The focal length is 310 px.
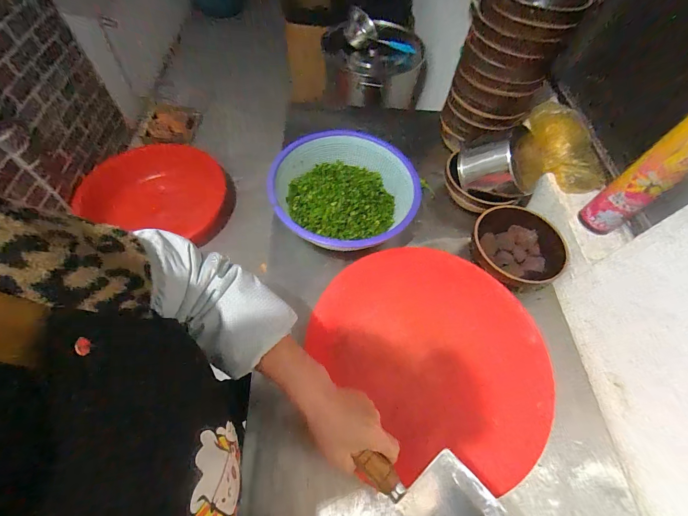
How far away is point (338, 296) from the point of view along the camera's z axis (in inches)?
21.53

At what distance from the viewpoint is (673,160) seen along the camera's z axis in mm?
438

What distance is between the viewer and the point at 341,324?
1.736 ft

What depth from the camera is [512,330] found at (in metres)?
0.541

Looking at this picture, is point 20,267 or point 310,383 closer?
point 20,267

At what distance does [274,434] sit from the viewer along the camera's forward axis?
0.505 metres

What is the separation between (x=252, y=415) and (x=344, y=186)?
45.3cm

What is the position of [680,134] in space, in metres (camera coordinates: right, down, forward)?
(0.462, -0.169, 0.424)

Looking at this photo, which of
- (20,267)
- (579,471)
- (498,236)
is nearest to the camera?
(20,267)

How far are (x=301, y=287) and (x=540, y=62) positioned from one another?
2.124ft

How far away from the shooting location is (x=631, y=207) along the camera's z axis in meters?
0.519

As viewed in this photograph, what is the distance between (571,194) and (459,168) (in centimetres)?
22.8

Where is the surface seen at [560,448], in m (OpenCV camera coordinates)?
(0.362, 0.317, 0.515)

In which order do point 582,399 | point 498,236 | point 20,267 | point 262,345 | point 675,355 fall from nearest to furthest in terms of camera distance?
point 20,267, point 262,345, point 675,355, point 582,399, point 498,236

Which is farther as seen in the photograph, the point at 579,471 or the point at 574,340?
the point at 574,340

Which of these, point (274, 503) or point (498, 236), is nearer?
point (274, 503)

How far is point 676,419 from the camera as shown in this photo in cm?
42.0

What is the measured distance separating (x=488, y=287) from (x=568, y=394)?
9.36 inches

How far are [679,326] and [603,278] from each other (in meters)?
0.116

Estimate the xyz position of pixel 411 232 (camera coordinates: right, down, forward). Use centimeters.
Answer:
(16.5, -6.3, 76.3)

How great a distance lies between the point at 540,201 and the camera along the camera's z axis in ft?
2.179

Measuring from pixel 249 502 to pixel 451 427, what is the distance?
317 millimetres

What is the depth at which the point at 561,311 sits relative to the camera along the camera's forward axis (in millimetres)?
601
